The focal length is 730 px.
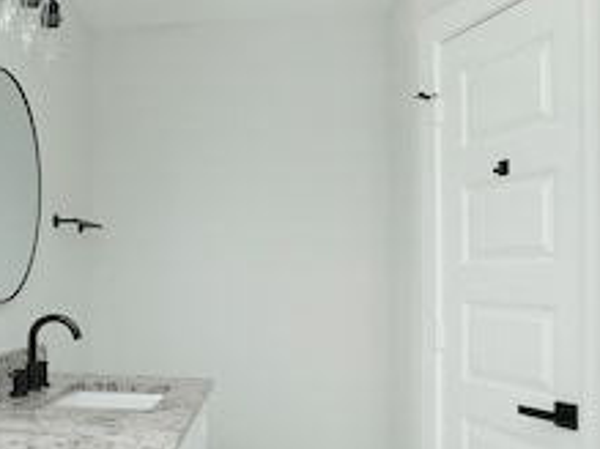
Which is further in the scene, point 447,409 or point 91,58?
point 91,58

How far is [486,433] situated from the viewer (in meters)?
2.37

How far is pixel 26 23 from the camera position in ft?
6.90

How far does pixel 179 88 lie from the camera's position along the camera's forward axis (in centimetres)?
335

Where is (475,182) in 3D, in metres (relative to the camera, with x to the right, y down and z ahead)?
(0.49, -0.12, 2.45)

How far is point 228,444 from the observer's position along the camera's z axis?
324 centimetres

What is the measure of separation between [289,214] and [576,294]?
1.49 meters

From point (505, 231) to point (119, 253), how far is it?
170 centimetres

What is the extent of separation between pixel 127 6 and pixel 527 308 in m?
1.98

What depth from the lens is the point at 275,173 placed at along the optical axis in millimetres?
3344

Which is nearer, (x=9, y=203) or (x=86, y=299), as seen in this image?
(x=9, y=203)

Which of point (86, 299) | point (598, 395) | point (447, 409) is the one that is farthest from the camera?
point (86, 299)

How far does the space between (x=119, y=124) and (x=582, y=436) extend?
224cm

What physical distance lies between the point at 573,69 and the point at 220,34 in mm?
1723

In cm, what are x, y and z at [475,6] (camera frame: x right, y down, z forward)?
(48, -65, 244)

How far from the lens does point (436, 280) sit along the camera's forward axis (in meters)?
2.61

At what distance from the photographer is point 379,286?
3311 mm

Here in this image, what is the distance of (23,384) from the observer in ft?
6.39

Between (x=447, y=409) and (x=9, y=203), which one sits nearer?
(x=9, y=203)

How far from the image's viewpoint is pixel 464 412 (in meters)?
2.47

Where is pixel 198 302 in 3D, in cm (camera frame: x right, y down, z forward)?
(-48, 36, 329)

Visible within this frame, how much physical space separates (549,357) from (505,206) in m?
0.45

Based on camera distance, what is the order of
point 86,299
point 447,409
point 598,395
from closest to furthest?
point 598,395 → point 447,409 → point 86,299
